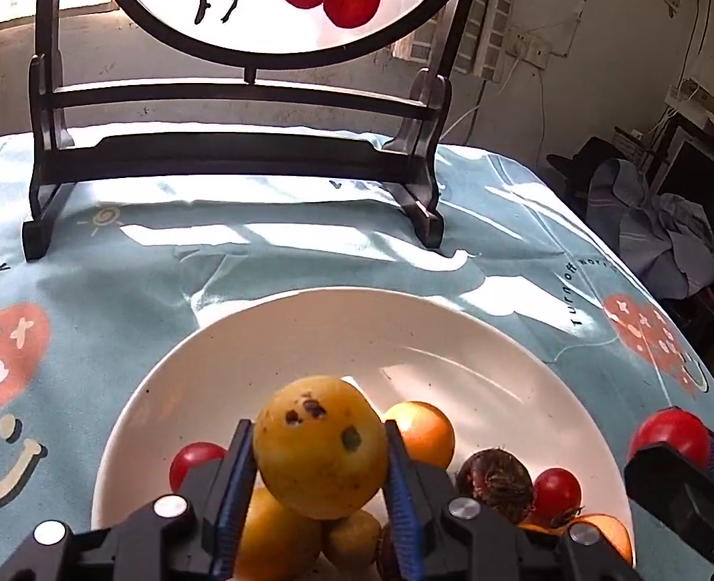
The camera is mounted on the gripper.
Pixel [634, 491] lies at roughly 0.083 m from the camera.
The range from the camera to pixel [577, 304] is 0.347 m.
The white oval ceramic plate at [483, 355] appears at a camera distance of 0.245 m.
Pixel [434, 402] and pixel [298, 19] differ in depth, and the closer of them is pixel [434, 402].
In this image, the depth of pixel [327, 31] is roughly 0.279 m.
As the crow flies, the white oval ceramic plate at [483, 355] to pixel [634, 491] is 0.162 m.
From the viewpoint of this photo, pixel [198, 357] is 0.180 m away.
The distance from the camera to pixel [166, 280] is 0.245 m.
